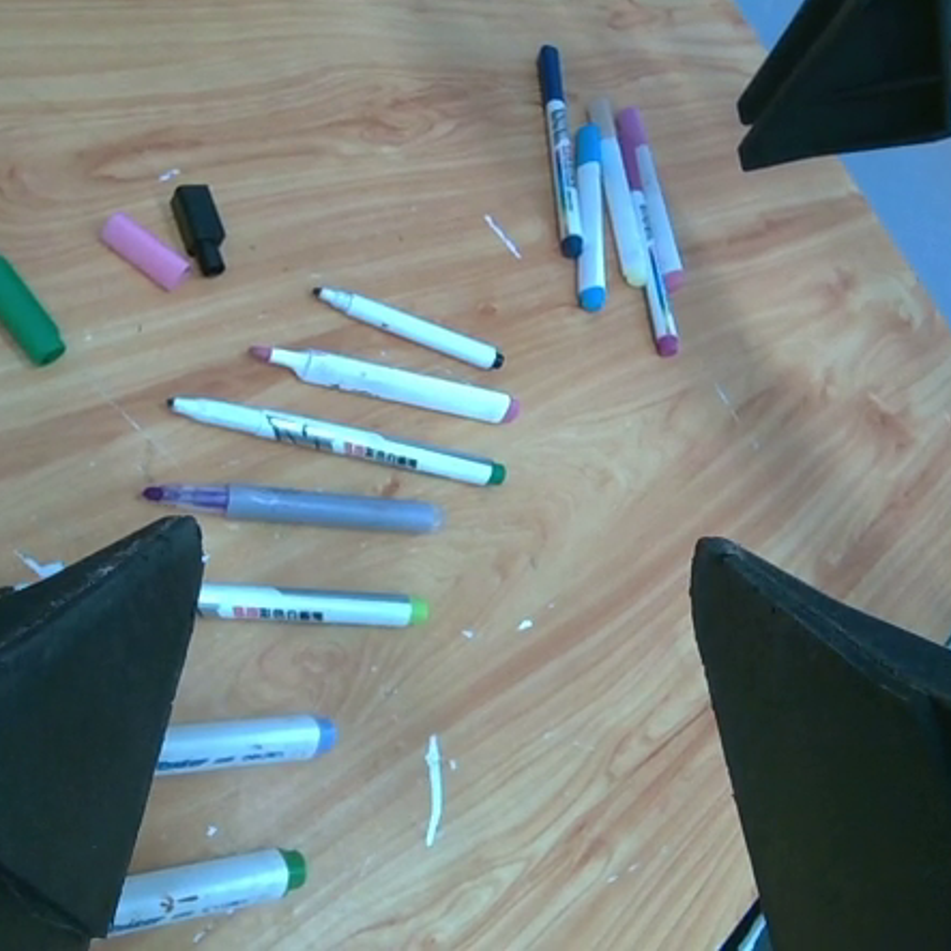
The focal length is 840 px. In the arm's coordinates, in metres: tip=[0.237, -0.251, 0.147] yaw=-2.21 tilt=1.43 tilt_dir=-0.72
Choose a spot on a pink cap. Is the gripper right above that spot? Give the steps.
Pink cap: at (125, 237)
Going straight down, the gripper lands at: (226, 700)
Gap right in the image ≈ -0.064 m
Gap up in the image ≈ 0.146 m
Image right, in the arm's axes = (cos(yaw), sin(yaw)) = (cos(-2.21), sin(-2.21)) = (-0.597, -0.803)
Image up, in the arm's axes = (-sin(yaw), cos(yaw)) = (0.803, -0.597)
Move = gap right × image right + gap up × image up = -0.064 × (-0.597, -0.803) + 0.146 × (0.803, -0.597) = (0.155, -0.036) m
Goal = tip + move = (0.237, -0.251) + (0.155, -0.036) = (0.392, -0.287) m
Length of the move = √(0.155² + (-0.036)²) = 0.159 m
Lined up (within 0.02 m)? 0.159 ≥ 0.02, so no
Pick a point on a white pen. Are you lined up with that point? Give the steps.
White pen: at (265, 423)
Going straight down, the gripper lands at: (226, 700)
Gap right in the image ≈ -0.004 m
Gap up in the image ≈ 0.091 m
Image right, in the arm's axes = (cos(yaw), sin(yaw)) = (cos(-2.21), sin(-2.21)) = (-0.597, -0.803)
Image up, in the arm's axes = (-sin(yaw), cos(yaw)) = (0.803, -0.597)
Move = gap right × image right + gap up × image up = -0.004 × (-0.597, -0.803) + 0.091 × (0.803, -0.597) = (0.075, -0.051) m
Goal = tip + move = (0.237, -0.251) + (0.075, -0.051) = (0.312, -0.302) m
Length of the move = √(0.075² + (-0.051)²) = 0.091 m
Lined up (within 0.02 m)? 0.091 ≥ 0.02, so no
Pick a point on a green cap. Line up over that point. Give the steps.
Green cap: at (11, 301)
Going straight down, the gripper lands at: (226, 700)
Gap right in the image ≈ -0.090 m
Gap up in the image ≈ 0.106 m
Image right, in the arm's axes = (cos(yaw), sin(yaw)) = (cos(-2.21), sin(-2.21)) = (-0.597, -0.803)
Image up, in the arm's axes = (-sin(yaw), cos(yaw)) = (0.803, -0.597)
Move = gap right × image right + gap up × image up = -0.090 × (-0.597, -0.803) + 0.106 × (0.803, -0.597) = (0.139, 0.009) m
Goal = tip + move = (0.237, -0.251) + (0.139, 0.009) = (0.376, -0.242) m
Length of the move = √(0.139² + 0.009²) = 0.139 m
Lined up before moving (within 0.02 m)? 0.139 ≥ 0.02, so no
